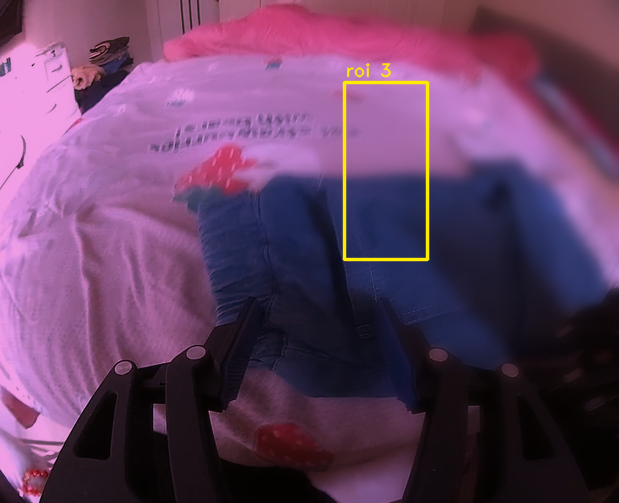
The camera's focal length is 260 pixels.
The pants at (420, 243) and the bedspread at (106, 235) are 25.1 cm apart.
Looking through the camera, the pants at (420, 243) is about 15.0 cm away.
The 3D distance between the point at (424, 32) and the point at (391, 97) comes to 66.4 cm.
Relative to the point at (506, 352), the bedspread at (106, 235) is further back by 4.9 cm.
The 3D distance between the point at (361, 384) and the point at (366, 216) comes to 9.5 cm.
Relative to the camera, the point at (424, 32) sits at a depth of 64.9 cm.
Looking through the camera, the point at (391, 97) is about 41.4 cm away.
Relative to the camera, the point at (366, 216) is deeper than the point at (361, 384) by 3.2 cm.
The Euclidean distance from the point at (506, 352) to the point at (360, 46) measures 87.7 cm.
